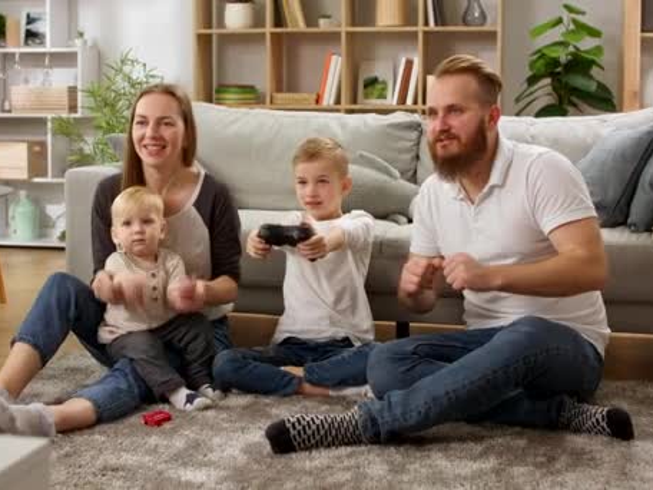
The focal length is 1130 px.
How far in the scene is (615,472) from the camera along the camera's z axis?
7.41ft

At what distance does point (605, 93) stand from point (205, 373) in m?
3.48

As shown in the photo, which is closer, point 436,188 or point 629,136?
point 436,188

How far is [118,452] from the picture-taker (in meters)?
2.35

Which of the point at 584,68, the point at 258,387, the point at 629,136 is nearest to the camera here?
the point at 258,387

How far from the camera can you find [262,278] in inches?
134

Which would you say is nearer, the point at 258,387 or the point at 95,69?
the point at 258,387

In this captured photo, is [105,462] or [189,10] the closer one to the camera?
[105,462]

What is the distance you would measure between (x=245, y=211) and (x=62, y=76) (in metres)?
3.20

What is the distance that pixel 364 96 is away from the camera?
6.18 meters

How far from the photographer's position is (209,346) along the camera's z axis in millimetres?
2891

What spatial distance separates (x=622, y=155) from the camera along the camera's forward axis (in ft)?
11.1

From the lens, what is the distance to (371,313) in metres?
3.32

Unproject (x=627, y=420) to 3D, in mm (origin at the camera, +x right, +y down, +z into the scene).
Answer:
(650, 379, 2474)

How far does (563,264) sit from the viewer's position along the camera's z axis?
234 cm

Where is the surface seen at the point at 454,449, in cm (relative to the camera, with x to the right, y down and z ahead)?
(27, 43, 239)

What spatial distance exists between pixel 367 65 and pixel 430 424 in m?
4.16

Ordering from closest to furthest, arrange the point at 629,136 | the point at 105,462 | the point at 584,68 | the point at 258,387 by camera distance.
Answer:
the point at 105,462
the point at 258,387
the point at 629,136
the point at 584,68

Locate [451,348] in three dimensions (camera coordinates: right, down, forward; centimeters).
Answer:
(28, 23, 258)

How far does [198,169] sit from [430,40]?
340 centimetres

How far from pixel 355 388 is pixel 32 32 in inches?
173

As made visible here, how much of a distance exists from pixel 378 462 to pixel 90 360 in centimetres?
128

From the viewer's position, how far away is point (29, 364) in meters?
2.63
